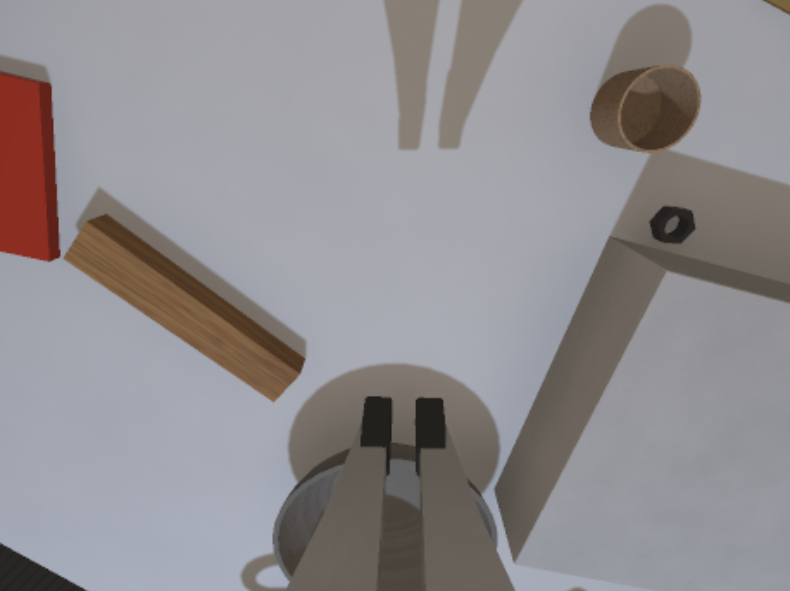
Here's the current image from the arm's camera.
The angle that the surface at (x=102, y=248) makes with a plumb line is 90°.
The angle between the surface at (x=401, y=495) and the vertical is 90°.
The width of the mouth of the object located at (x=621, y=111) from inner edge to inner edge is 30 millimeters.
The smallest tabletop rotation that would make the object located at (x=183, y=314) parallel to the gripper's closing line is 41°.
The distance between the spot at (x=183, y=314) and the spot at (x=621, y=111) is 225 millimeters.
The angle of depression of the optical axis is 68°.
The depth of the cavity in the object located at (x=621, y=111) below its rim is 26 millimeters.
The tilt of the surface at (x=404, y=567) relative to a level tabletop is 54°.
